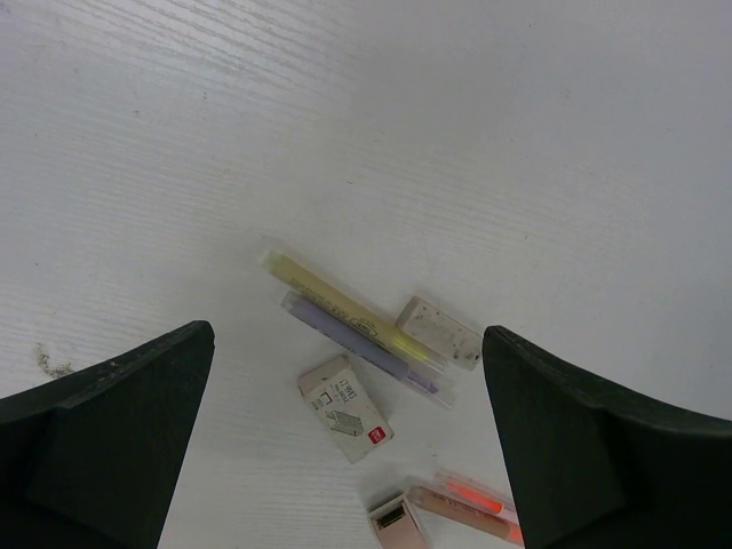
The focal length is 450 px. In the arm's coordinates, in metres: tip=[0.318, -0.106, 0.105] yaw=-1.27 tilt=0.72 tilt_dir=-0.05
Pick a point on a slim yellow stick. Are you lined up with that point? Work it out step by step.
Slim yellow stick: at (332, 297)
Going straight down, the gripper lands at: (304, 280)
Error right in the image ≈ 0.014 m
Error up in the image ≈ -0.010 m
Image right, in the arm's axes = (cos(yaw), sin(yaw)) = (cos(-1.27), sin(-1.27)) = (0.296, -0.955)
Image up, in the arm's axes = (-sin(yaw), cos(yaw)) = (0.955, 0.296)
Move = error right · image right + error up · image up = 0.014 · (0.296, -0.955) + (-0.010) · (0.955, 0.296) = (-0.005, -0.016) m
Target = tip + move = (0.318, -0.106) + (-0.005, -0.016) = (0.313, -0.122) m
Length of the move = √((-0.005)² + (-0.016)²) = 0.017 m
Lined up (within 0.02 m)? 0.017 < 0.02, so yes
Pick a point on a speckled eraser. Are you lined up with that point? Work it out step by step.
Speckled eraser: at (437, 332)
Going straight down, the gripper lands at: (304, 280)
Error right in the image ≈ 0.072 m
Error up in the image ≈ -0.033 m
Image right, in the arm's axes = (cos(yaw), sin(yaw)) = (cos(-1.27), sin(-1.27)) = (0.296, -0.955)
Image up, in the arm's axes = (-sin(yaw), cos(yaw)) = (0.955, 0.296)
Move = error right · image right + error up · image up = 0.072 · (0.296, -0.955) + (-0.033) · (0.955, 0.296) = (-0.010, -0.079) m
Target = tip + move = (0.318, -0.106) + (-0.010, -0.079) = (0.308, -0.185) m
Length of the move = √((-0.010)² + (-0.079)²) = 0.080 m
Lined up (within 0.02 m)? 0.080 ≥ 0.02, so no
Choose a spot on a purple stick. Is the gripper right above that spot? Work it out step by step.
Purple stick: at (395, 364)
Going straight down, the gripper lands at: (304, 280)
Error right in the image ≈ 0.048 m
Error up in the image ≈ -0.050 m
Image right, in the arm's axes = (cos(yaw), sin(yaw)) = (cos(-1.27), sin(-1.27)) = (0.296, -0.955)
Image up, in the arm's axes = (-sin(yaw), cos(yaw)) = (0.955, 0.296)
Move = error right · image right + error up · image up = 0.048 · (0.296, -0.955) + (-0.050) · (0.955, 0.296) = (-0.034, -0.061) m
Target = tip + move = (0.318, -0.106) + (-0.034, -0.061) = (0.284, -0.167) m
Length of the move = √((-0.034)² + (-0.061)²) = 0.070 m
Lined up (within 0.02 m)? 0.070 ≥ 0.02, so no
